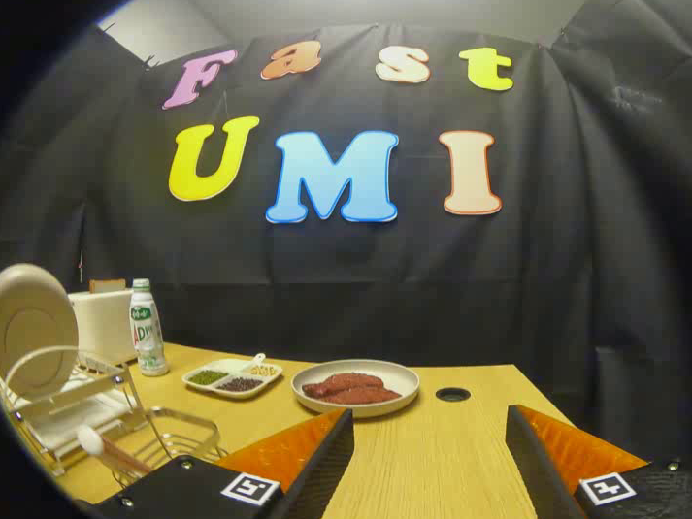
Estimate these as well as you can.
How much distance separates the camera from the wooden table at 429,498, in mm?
195
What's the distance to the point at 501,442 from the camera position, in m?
0.271
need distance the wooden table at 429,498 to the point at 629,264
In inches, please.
29.0
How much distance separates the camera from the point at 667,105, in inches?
14.5
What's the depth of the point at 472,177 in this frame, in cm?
79.0
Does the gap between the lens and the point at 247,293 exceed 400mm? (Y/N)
Y
